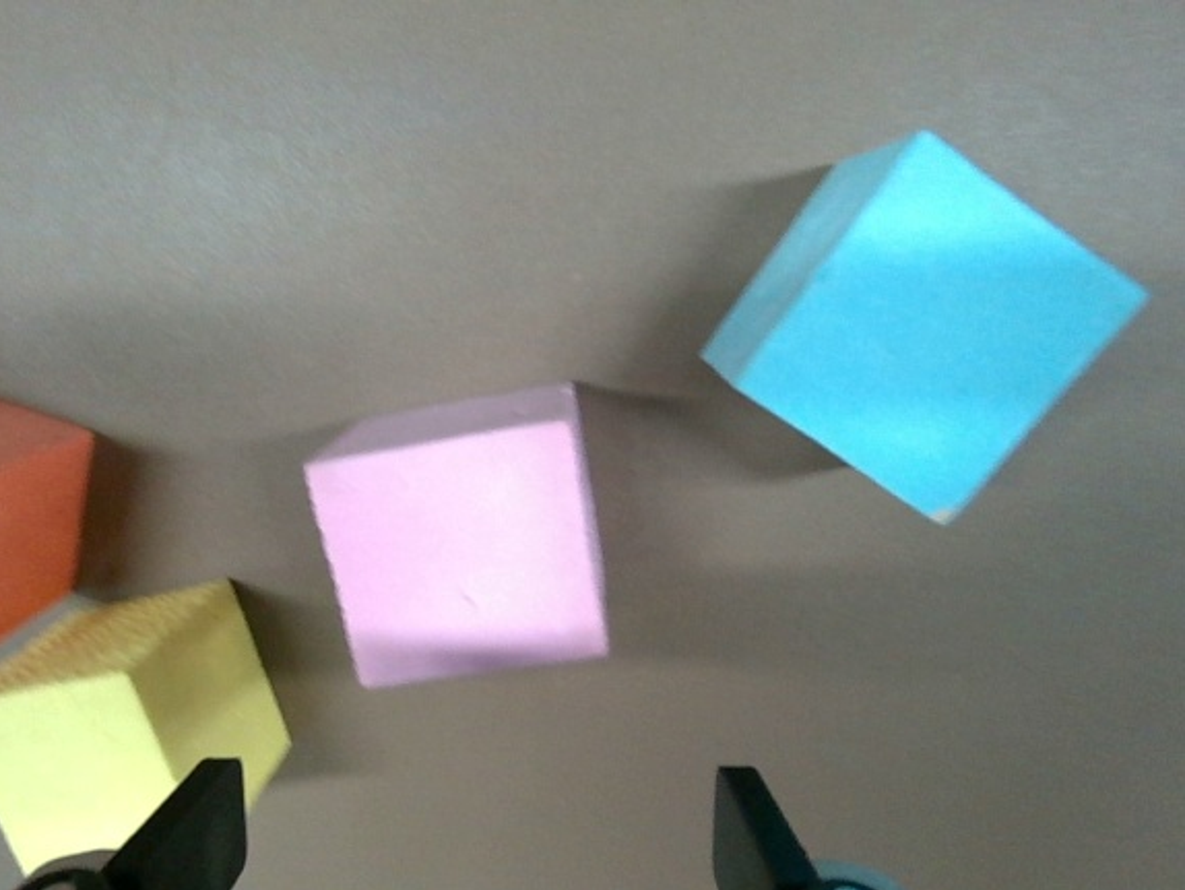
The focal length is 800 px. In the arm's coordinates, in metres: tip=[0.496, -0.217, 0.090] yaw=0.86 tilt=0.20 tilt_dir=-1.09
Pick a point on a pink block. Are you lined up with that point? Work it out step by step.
Pink block: at (463, 531)
Where the gripper would land: (521, 615)
Offset right in the picture: about -0.007 m
Offset up in the picture: about 0.047 m
Picture right, in the arm's axes = (cos(yaw), sin(yaw)) = (cos(0.86), sin(0.86)) = (0.652, 0.758)
Picture up, in the arm's axes = (-sin(yaw), cos(yaw)) = (-0.758, 0.652)
Move = offset right * picture right + offset up * picture up = -0.007 * (0.652, 0.758) + 0.047 * (-0.758, 0.652) = (-0.040, 0.025) m
Goal = tip + move = (0.496, -0.217) + (-0.040, 0.025) = (0.456, -0.192) m
Length of the move = sqrt((-0.040)^2 + 0.025^2) = 0.047 m
Lined up (within 0.02 m)? 0.047 >= 0.02, so no
